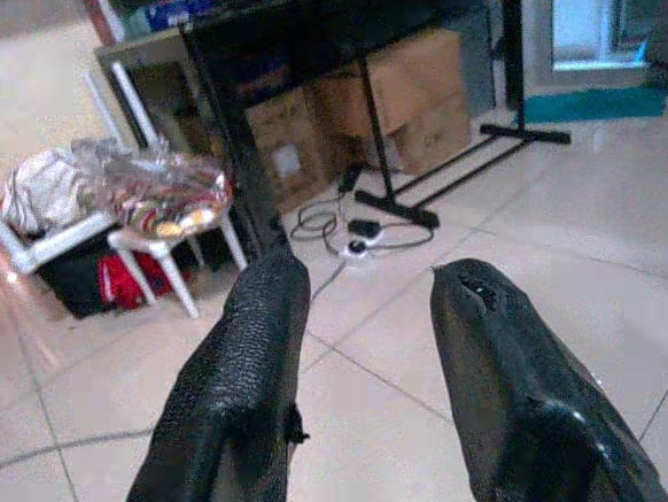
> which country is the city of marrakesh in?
marrakesh is in morocco.
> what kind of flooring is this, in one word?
tile
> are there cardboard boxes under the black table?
yes, there are
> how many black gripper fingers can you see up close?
two
> From where this photo was taken, how far away is the point at (172, 38) in centimeters? Don't use digits.
one hundred six centimetres
